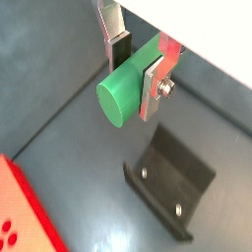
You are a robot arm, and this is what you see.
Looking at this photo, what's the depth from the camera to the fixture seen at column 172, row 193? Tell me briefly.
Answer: I'd estimate 11.0 inches.
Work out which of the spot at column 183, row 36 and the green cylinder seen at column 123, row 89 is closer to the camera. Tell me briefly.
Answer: The spot at column 183, row 36 is closest.
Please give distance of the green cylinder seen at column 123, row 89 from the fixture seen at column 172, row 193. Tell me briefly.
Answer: Around 8.3 inches.
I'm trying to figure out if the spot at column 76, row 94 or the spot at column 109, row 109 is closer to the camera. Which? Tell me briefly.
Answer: The spot at column 109, row 109 is the nearer one.
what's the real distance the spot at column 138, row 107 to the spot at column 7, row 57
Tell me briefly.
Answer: It's about 12.6 inches.
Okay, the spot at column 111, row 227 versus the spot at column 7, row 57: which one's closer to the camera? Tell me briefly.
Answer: That's the spot at column 111, row 227.
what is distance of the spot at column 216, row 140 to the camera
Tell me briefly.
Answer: About 12.6 inches from the camera.
